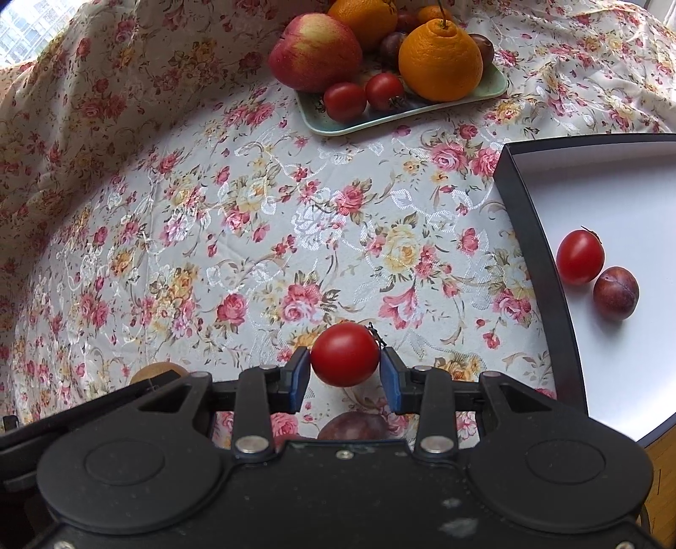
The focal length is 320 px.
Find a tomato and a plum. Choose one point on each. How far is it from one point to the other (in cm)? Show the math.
Tomato: at (346, 353), depth ≈ 12.9 cm
Plum: at (616, 288), depth ≈ 14.3 cm
Offset across the image ≈ 16.9 cm
Depth offset = 14.3 − 12.9 = 1.4 cm
Total distance = √(offset across the image² + depth offset²) = √(16.9² + 1.4²) = 17.0 cm
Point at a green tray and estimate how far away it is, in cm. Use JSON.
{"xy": [491, 86], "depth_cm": 22.0}
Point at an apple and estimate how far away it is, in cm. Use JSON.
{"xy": [317, 52], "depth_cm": 18.8}
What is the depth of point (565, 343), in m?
0.141
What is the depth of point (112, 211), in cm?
26.4
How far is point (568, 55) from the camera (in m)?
0.209
